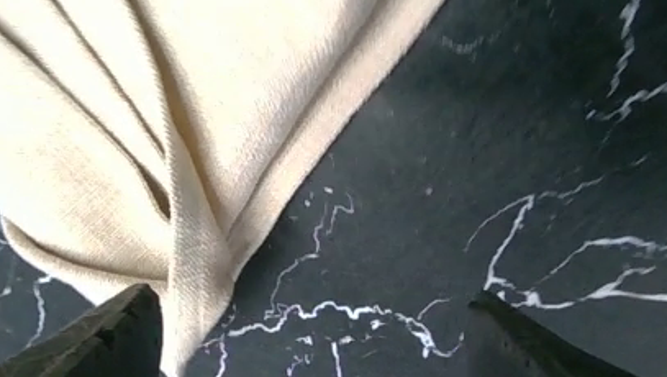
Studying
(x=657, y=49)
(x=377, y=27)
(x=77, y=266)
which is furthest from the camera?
(x=77, y=266)

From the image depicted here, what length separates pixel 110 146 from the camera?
21.1cm

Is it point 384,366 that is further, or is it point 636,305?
point 384,366

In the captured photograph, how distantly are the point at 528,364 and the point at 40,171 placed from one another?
17.1 cm

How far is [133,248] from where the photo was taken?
219 mm

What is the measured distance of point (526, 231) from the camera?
183mm

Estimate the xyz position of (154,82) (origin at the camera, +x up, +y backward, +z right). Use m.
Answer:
(0.028, -0.191, -0.048)

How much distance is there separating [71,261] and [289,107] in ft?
0.314

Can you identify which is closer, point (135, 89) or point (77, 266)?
point (135, 89)

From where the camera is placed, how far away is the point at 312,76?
175 millimetres

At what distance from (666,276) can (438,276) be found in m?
0.059

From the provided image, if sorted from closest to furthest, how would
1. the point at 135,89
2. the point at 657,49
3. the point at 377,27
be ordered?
the point at 657,49 < the point at 377,27 < the point at 135,89

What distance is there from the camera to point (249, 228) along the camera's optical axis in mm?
213

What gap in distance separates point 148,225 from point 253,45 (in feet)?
0.233

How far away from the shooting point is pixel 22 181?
22.4 centimetres

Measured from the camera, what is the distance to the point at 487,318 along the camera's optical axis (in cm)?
13.3

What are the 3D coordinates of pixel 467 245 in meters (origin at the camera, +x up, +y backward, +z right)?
(-0.015, -0.192, 0.036)

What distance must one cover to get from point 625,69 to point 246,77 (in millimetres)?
89

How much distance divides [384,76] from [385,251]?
0.178 ft

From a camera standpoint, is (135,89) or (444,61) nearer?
(444,61)

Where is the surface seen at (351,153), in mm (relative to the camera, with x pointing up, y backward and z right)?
(9, -193, 5)

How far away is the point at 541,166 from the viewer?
6.78 inches

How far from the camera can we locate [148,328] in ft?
0.455
